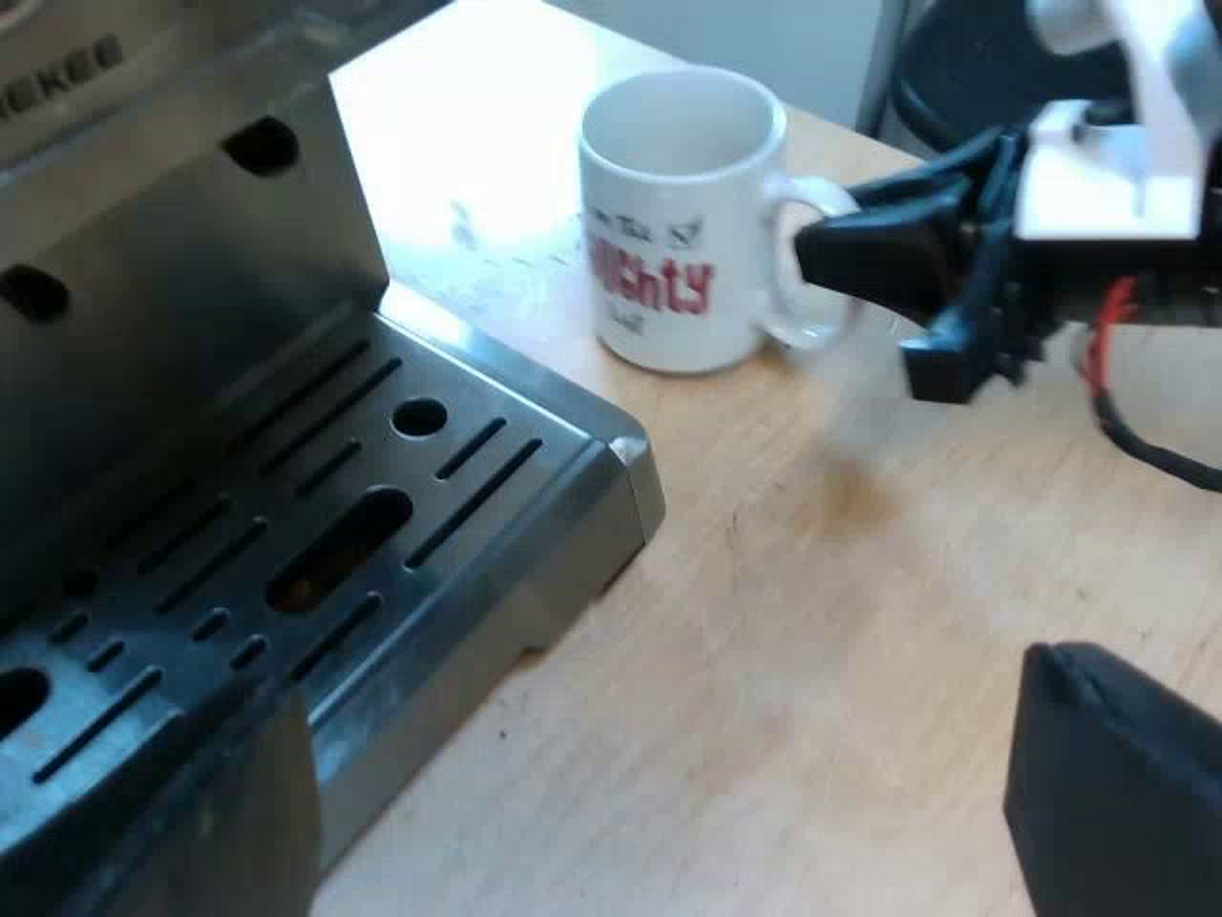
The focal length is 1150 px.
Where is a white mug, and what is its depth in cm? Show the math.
Location: (680, 211)
Endpoints: (710, 69), (730, 363)
Apparent size = sqrt((730 - 710)^2 + (363 - 69)^2) = 295 px
Actual size: about 11.7 cm
Distance from the camera = focal length * actual size / apparent size = 1150 * 11.7 / 295 = 45.6 cm
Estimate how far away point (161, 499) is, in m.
0.368
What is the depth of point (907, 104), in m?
0.993
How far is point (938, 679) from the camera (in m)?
0.405
